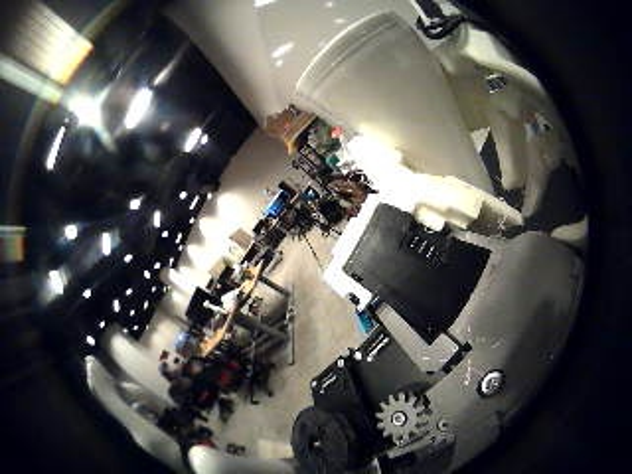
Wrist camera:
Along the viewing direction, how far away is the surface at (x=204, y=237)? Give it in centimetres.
I'd say 571.8 cm.
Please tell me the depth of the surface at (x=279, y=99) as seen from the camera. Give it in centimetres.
172.1 cm.
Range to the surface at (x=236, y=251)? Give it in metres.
Roughly 5.767 m.
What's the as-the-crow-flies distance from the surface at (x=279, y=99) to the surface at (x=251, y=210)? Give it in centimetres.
That's roughly 467.8 cm.
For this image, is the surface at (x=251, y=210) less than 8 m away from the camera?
Yes.
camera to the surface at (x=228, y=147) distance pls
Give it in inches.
Depth: 188.5 in.
